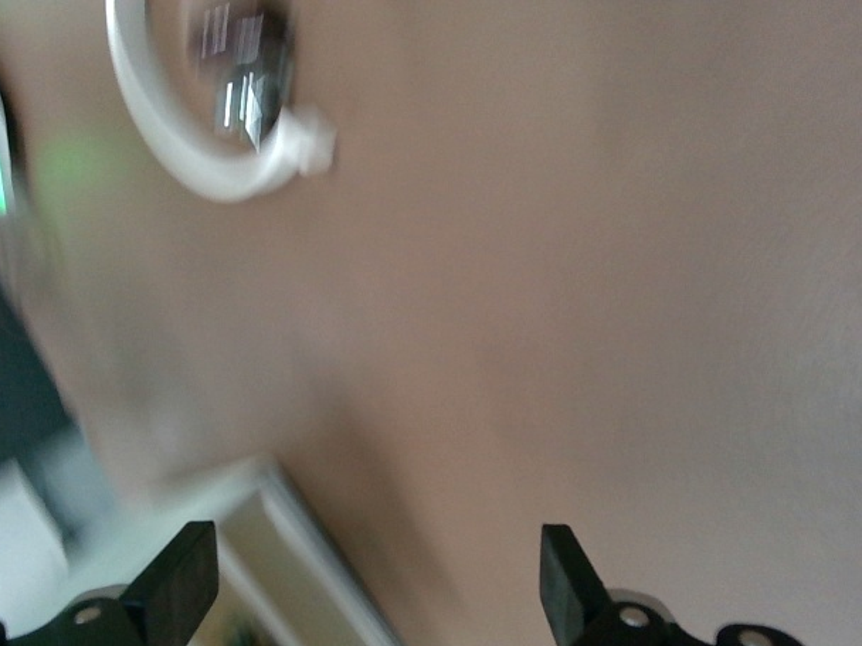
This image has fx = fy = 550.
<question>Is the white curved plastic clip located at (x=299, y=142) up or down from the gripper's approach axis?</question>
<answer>Move the gripper up.</answer>
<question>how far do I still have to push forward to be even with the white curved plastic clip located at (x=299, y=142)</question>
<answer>About 167 mm.</answer>
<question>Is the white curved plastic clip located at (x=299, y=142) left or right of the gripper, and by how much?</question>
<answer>Maybe 55 mm to the left.</answer>
